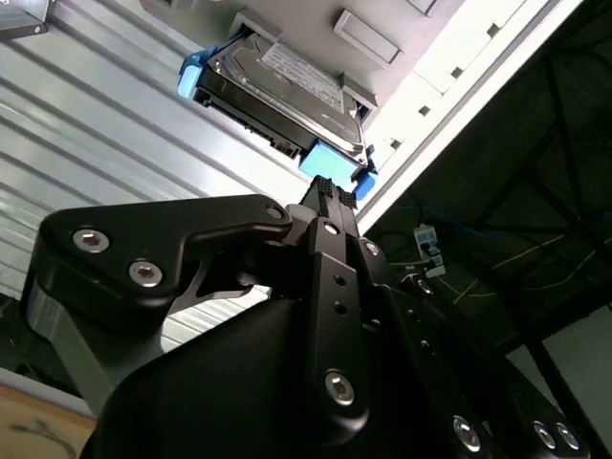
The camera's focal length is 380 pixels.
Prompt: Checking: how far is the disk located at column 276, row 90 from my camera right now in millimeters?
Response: Around 205 mm

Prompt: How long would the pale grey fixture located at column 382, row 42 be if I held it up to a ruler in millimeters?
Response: Around 55 mm

